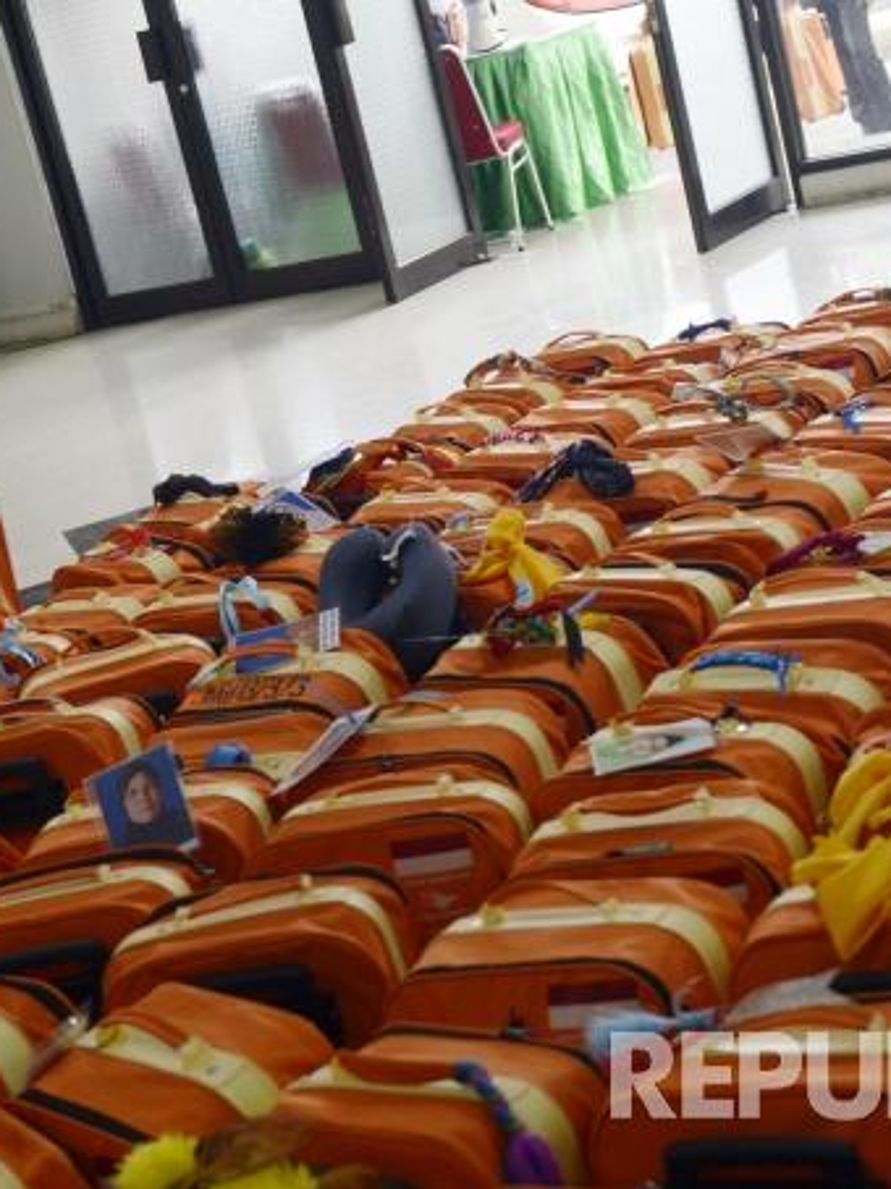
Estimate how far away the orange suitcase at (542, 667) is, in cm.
325.8
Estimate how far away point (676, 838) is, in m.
2.559
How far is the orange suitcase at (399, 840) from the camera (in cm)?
280.3
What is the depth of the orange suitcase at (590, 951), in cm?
234.2
